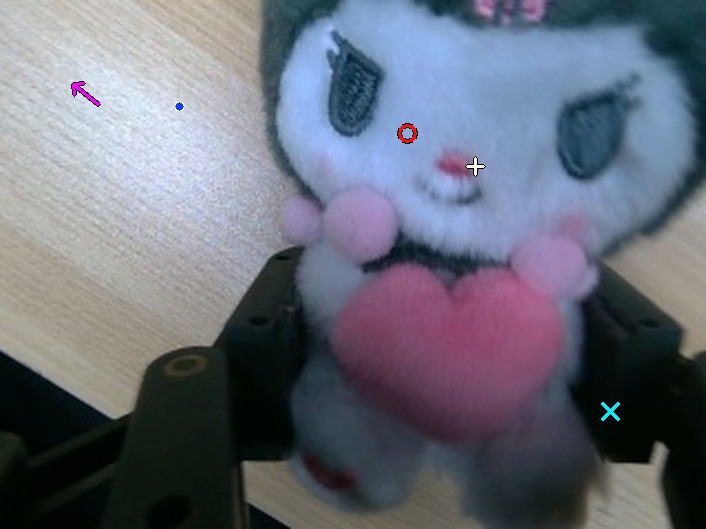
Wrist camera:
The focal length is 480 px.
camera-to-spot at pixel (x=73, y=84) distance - 11cm
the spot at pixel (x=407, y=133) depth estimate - 7cm
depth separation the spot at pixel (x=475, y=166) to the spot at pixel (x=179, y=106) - 5cm
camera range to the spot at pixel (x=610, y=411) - 7cm
